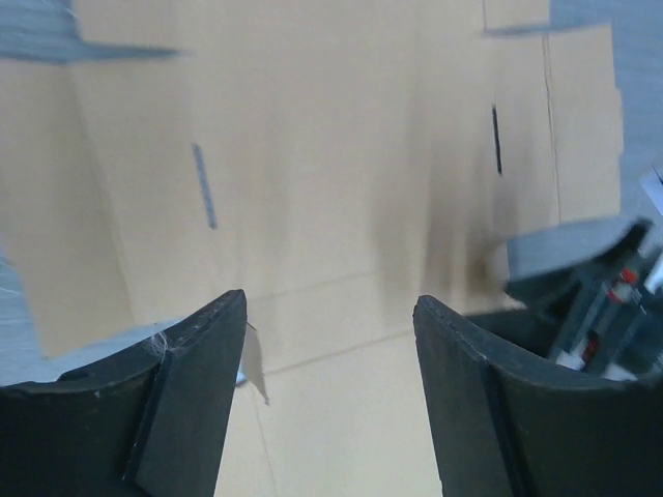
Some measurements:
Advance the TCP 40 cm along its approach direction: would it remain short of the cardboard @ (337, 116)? Nope
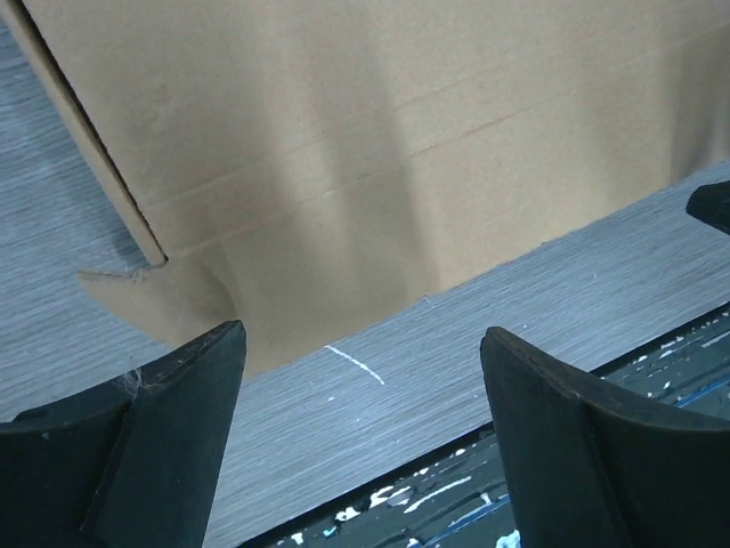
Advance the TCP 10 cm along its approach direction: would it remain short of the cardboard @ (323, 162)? Nope
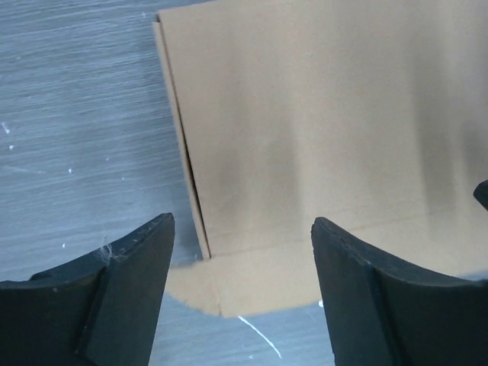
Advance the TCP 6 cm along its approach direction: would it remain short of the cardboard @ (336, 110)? Yep
